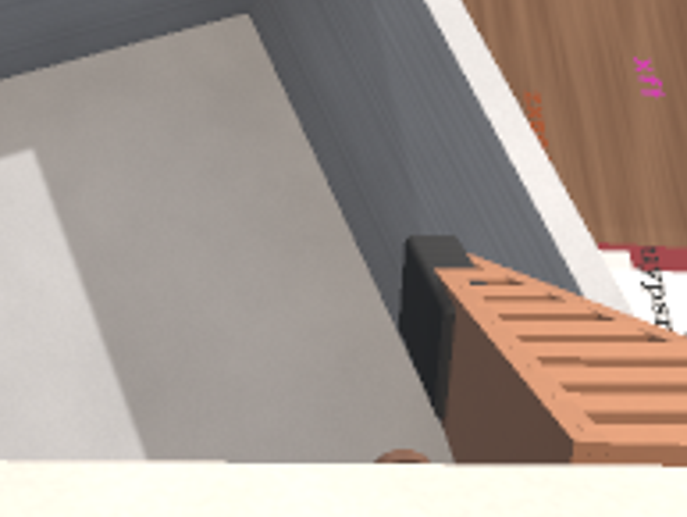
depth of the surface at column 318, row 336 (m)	0.262
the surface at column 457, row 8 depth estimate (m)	0.211
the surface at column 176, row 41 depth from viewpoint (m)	0.273
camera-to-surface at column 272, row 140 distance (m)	0.273
